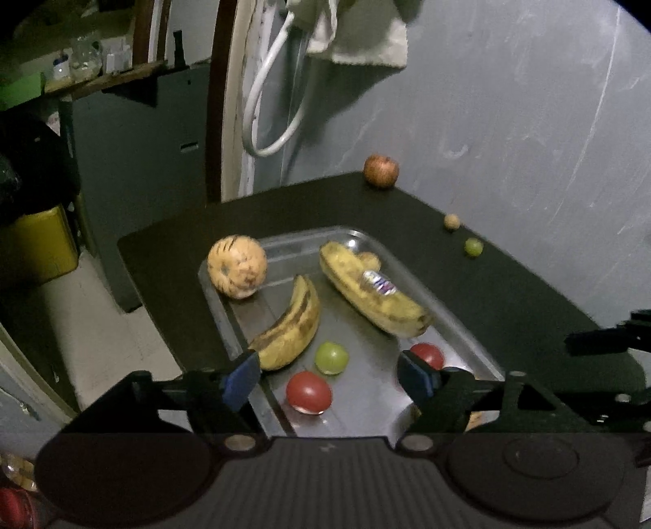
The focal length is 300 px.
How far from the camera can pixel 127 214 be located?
0.83 meters

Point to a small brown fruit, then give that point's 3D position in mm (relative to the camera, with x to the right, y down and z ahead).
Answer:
(452, 222), at (193, -95, 447)

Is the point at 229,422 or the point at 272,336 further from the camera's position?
the point at 272,336

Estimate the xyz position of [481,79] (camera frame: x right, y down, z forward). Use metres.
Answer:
(0.239, -0.323, 0.356)

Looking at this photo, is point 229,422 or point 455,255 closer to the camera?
point 229,422

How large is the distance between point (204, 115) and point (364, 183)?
72.3 cm

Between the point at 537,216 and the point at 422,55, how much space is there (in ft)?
1.10

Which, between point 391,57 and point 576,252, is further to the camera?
point 391,57

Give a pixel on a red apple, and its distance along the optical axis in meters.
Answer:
[381,170], 0.492 meters

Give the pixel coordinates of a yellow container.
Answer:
(39, 244)

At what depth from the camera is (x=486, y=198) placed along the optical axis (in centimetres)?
44.5

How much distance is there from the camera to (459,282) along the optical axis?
1.171 ft

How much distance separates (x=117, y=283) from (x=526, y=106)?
4.161ft

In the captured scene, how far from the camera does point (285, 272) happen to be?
0.31m

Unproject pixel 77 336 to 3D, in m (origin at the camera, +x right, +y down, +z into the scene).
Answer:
(-1.035, 0.221, 0.892)

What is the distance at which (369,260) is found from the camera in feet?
1.00

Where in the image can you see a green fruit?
[474, 246]

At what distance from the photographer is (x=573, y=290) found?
38.7 cm

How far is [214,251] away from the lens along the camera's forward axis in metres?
0.24

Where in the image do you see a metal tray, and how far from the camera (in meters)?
(372, 370), 0.240 meters

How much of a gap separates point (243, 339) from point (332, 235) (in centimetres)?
17.1

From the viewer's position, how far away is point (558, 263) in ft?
1.29
